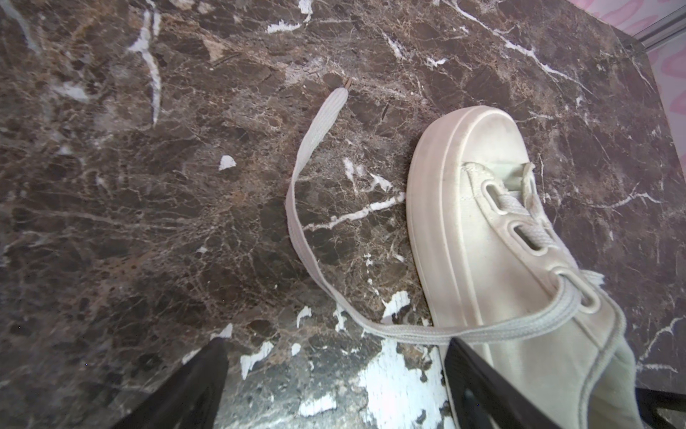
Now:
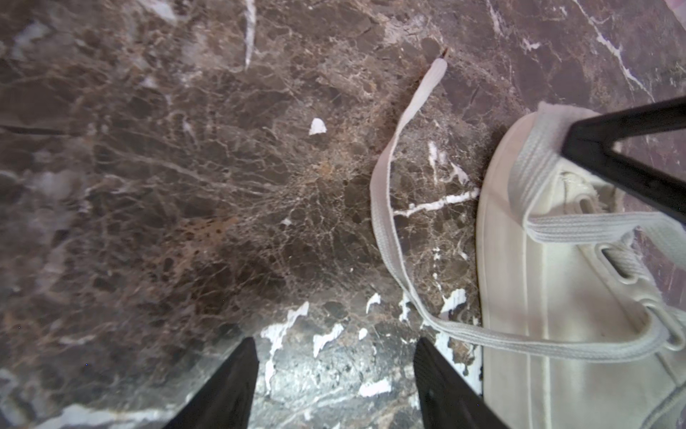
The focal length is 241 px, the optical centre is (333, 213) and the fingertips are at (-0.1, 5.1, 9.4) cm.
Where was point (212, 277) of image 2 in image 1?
[128, 311]
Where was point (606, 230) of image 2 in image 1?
[514, 209]
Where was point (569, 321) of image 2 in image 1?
[497, 303]
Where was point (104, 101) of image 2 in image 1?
[23, 171]
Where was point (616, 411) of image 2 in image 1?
[555, 389]
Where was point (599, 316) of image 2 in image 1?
[523, 292]
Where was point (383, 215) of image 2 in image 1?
[296, 230]
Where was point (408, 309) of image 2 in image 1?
[344, 318]
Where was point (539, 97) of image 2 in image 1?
[455, 103]
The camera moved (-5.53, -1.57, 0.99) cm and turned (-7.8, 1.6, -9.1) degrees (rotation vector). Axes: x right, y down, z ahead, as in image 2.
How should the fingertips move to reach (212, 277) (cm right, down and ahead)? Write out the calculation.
In image 1: (128, 311)
Lens distortion: small
Corrected for the turn = (128, 311) rotated by (7.8, -1.6, 9.1) degrees = (114, 243)
Parallax in x = 114 − 212 = -98 px
Pixels from centre = 114 − 333 = -219 px
Depth = (focal length × move right − pixels from centre × move ahead) / parallax = (241 × (-5.53) − (-219) × 0.99) / (-98) = (-1332.73 − (-216.81)) / (-98) = -1115.92 / (-98) = 11.4 cm
Right of the camera ≈ -5.8 cm
Down from the camera ≈ 2.8 cm
From the fingertips = (right, down, depth) − fingertips = (-5.8, 2.8, 11.4) − (-0.1, 5.1, 9.4) = (-5.7, -2.3, 2.0) cm
Between the fingers? no
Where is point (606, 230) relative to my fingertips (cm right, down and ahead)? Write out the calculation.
In image 1: (514, 209)
Lens distortion: small
Corrected for the turn = (514, 209) rotated by (7.8, -1.6, 9.1) degrees = (505, 204)
Parallax in x = 505 − 606 = -101 px
Pixels from centre = 505 − 333 = 172 px
Depth = (focal length × move right − pixels from centre × move ahead) / parallax = (241 × (-5.53) − 172 × 0.99) / (-101) = (-1332.73 − 170.28) / (-101) = -1503.01 / (-101) = 14.9 cm
Right of the camera = (x − centre x) × depth / focal length = (606 − 333) × 14.9 / 241 = 16.9 cm
Down from the camera = (y − centre y) × depth / focal length = (230 − 213) × 14.9 / 241 = 1.1 cm
From the fingertips = (right, down, depth) − fingertips = (16.9, 1.1, 14.9) − (-0.1, 5.1, 9.4) = (17.0, -4.0, 5.5) cm
Between the fingers? no
